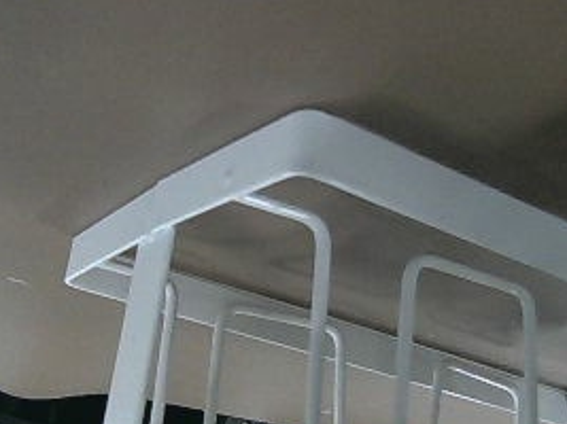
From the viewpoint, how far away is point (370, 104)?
0.195m

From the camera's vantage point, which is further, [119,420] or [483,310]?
[483,310]

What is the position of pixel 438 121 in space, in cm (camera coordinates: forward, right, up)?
(19.7, 3.1, 1.8)

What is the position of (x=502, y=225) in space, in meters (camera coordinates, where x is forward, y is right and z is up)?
(0.221, 0.049, -0.003)

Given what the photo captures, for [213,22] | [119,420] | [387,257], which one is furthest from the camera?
[387,257]

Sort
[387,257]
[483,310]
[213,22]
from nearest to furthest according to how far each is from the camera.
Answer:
[213,22] < [387,257] < [483,310]

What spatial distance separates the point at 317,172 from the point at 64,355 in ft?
1.010

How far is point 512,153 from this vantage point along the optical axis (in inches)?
8.08

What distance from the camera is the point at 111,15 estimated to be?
0.179 meters

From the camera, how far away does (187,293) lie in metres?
0.321

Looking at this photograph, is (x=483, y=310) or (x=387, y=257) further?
(x=483, y=310)

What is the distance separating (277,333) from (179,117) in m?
0.137

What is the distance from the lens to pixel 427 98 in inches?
7.46

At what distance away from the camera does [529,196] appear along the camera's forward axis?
22.5cm

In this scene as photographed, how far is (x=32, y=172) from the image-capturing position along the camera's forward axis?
0.256m

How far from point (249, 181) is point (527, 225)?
66 mm

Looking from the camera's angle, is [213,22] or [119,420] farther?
[119,420]

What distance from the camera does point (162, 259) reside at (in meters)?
0.239

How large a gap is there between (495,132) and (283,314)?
0.139 metres

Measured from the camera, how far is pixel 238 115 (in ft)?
0.684

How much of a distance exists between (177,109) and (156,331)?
55 millimetres

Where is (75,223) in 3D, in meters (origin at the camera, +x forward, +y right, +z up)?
(0.291, -0.060, -0.004)

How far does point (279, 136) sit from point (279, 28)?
0.034 metres
